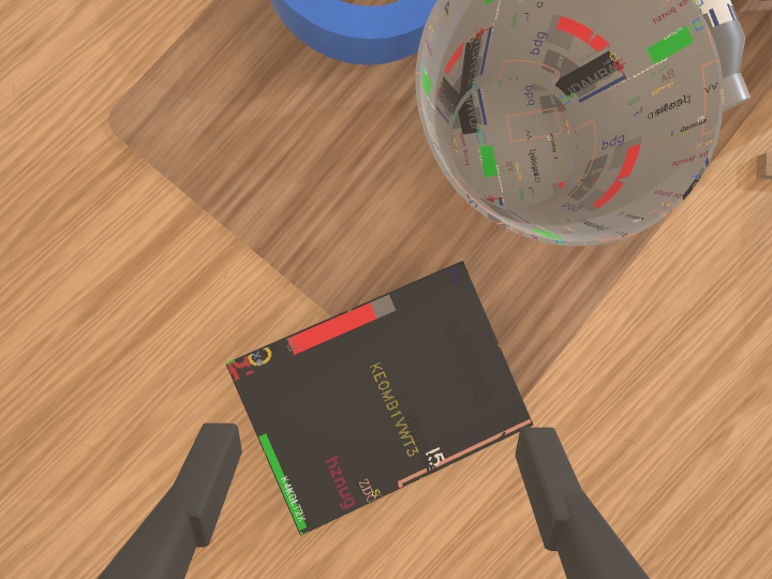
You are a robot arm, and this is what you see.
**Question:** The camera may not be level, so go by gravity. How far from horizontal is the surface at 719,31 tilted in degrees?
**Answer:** 7

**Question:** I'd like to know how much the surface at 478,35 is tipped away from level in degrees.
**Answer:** 66

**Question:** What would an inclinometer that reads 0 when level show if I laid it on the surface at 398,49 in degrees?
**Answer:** 90

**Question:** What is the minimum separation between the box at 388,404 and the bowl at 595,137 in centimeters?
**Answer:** 2.7

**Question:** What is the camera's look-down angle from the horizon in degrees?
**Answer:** 85

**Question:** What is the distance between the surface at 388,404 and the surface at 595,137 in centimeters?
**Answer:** 17.2

